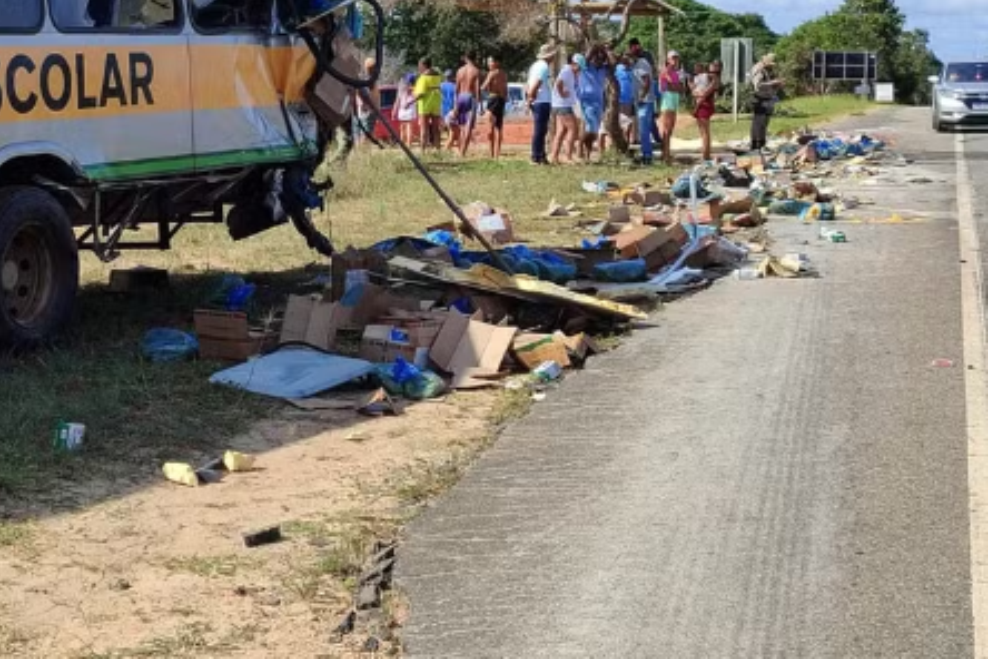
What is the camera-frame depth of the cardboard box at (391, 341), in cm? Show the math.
Opposite edges: (360, 347), (415, 347)
Physical size parallel to the image plane ≈ 31.5 cm
Size in pixels = 415 - 360 = 55 px
Focal length ≈ 1570 px
Depth = focal length × physical size / size in pixels = 1570 × 31.5 / 55 = 899.2 cm
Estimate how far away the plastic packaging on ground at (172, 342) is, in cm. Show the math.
Opposite edges: (140, 343), (197, 343)
Physical size parallel to the image plane ≈ 33.2 cm
Size in pixels = 197 - 140 = 57 px
Depth = focal length × physical size / size in pixels = 1570 × 33.2 / 57 = 914.5 cm
